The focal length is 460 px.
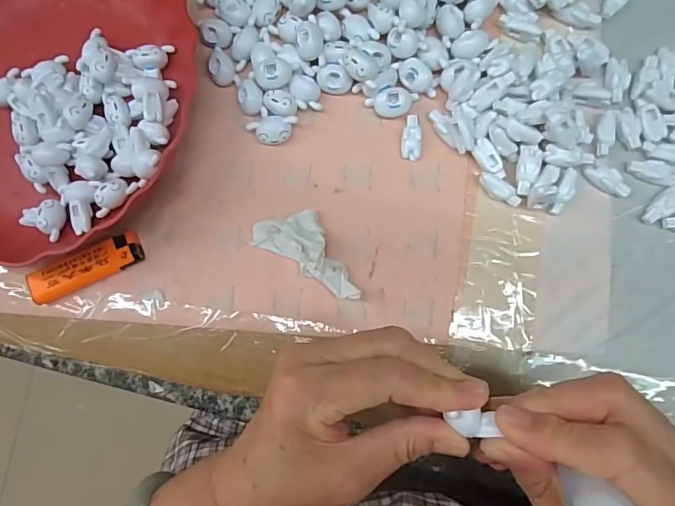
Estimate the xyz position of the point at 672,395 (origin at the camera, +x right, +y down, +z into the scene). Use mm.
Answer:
(197, 84, 285)

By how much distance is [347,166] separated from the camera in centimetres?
31.3

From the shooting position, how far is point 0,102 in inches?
12.55

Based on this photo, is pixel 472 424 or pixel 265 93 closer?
pixel 472 424

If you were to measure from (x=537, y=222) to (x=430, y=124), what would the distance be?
94 mm

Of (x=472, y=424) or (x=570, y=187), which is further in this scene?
(x=570, y=187)

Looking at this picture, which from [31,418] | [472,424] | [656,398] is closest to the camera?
[472,424]

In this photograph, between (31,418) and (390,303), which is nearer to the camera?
(390,303)

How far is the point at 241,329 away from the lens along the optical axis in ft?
0.990

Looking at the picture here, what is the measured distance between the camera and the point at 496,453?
20.1cm

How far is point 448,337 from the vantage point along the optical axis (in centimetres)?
29.4

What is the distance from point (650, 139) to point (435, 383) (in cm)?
22.2

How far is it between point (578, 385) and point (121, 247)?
27.3 cm

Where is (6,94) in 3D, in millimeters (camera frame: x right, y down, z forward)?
(-239, -114, 313)

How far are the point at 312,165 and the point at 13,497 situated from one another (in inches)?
49.38

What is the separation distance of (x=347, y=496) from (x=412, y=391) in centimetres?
5.4

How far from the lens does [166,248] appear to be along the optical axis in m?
0.312

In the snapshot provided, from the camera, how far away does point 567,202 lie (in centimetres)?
29.4

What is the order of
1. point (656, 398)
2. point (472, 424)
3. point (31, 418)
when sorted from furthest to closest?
point (31, 418) → point (656, 398) → point (472, 424)

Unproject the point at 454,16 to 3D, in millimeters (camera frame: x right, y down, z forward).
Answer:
(76, -155, 306)

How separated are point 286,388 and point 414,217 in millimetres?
155

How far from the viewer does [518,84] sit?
0.288 m

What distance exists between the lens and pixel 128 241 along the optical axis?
0.303 meters
